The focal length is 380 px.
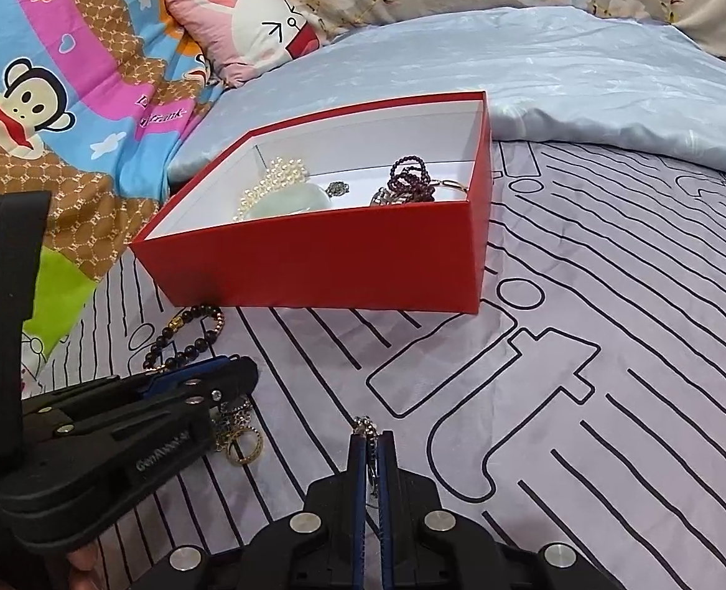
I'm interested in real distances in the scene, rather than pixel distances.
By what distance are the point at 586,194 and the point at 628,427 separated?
180 millimetres

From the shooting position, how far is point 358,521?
0.076m

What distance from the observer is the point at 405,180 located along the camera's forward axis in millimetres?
294

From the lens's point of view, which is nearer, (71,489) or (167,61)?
(71,489)

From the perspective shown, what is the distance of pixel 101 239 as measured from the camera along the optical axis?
0.459 meters

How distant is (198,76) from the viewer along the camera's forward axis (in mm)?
675

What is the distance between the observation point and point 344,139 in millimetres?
334

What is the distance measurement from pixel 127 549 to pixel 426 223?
22.3 cm

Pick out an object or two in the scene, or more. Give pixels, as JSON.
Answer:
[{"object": "chain-hung earring", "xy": [366, 426]}]

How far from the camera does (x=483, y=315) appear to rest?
18.9cm

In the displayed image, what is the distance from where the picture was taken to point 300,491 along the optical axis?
0.151 meters

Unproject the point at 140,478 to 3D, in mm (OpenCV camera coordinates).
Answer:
(-66, 51, 89)

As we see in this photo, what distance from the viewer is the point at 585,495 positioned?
11.5 cm

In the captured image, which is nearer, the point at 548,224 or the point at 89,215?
the point at 548,224

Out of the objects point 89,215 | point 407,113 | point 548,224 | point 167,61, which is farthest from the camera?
point 167,61

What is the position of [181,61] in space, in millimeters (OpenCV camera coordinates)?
(-421, -566, 715)

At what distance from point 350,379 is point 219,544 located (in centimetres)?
10.3

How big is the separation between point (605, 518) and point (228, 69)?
1.042m
